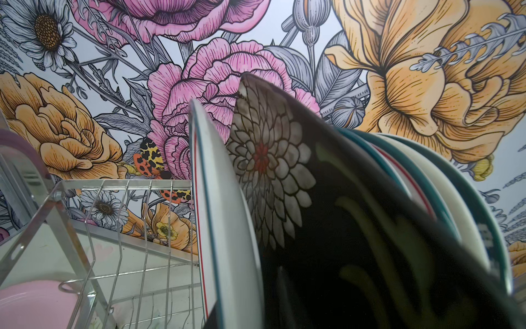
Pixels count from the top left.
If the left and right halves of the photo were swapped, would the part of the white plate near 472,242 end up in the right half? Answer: no
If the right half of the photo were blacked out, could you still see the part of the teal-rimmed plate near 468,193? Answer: no
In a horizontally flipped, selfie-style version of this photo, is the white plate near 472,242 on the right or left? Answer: left
